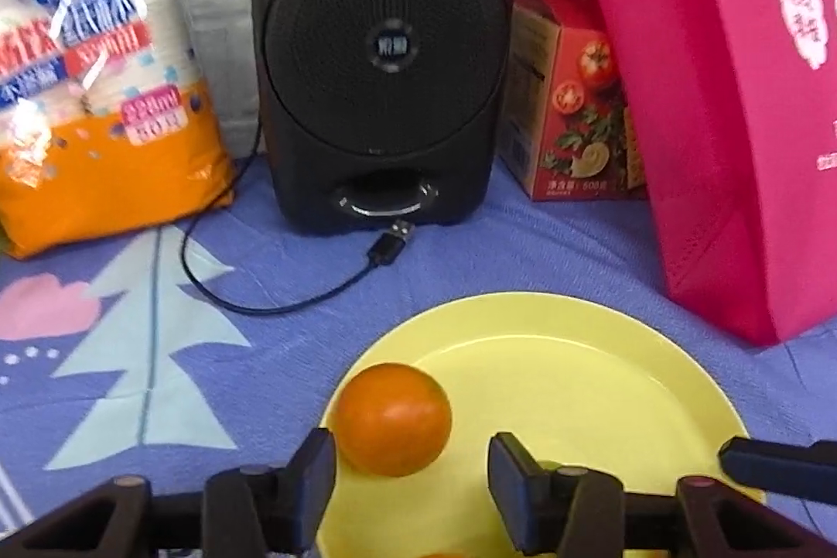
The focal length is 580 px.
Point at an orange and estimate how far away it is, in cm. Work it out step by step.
Pixel: (390, 423)
Opposite edges: (336, 402), (448, 439)
Span in pixels = sqrt((448 - 336)^2 + (439 - 402)^2) = 118 px
Actual span: about 4.3 cm
Depth = focal length * actual span / span in pixels = 580 * 4.3 / 118 = 21.1 cm
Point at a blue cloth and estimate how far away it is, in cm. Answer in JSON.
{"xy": [93, 368], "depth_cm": 24.1}
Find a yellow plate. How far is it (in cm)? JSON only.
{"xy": [592, 388], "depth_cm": 25.6}
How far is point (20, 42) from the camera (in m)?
0.23
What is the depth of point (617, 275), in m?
0.31
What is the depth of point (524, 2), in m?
0.32
